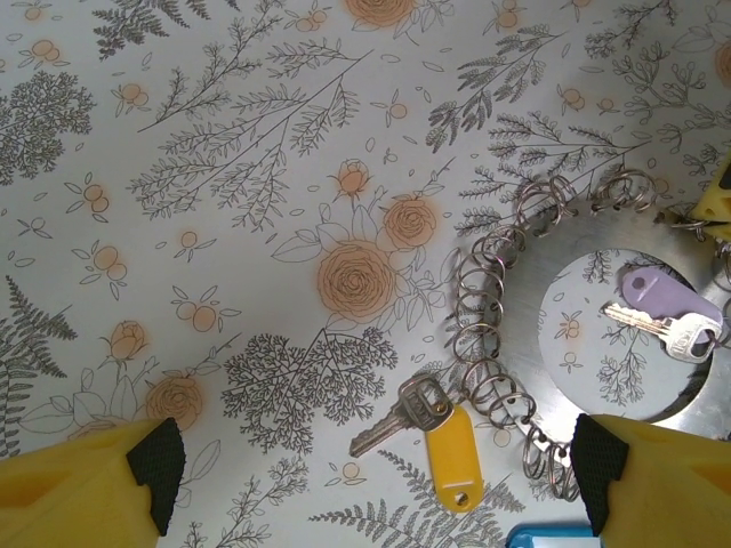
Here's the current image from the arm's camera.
Operator: how far is the yellow-tagged key at (441, 429) from the purple-tagged key at (661, 309) in real life
In inches, please.
Robot: 5 inches.
Operator: Nearer to camera: the spot at (282, 69), or the spot at (240, 376)?
Robot: The spot at (240, 376).
Operator: Report the point-to-point distance between the spot at (240, 376) and the spot at (300, 171). In inches, please.
Robot: 4 inches.
Operator: Which one's nearer, the spot at (328, 21) or the yellow-tagged key at (441, 429)?
Robot: The yellow-tagged key at (441, 429).
Operator: Estimate the true distance between the spot at (22, 443) and the spot at (328, 21). In inches, please.
Robot: 11 inches.
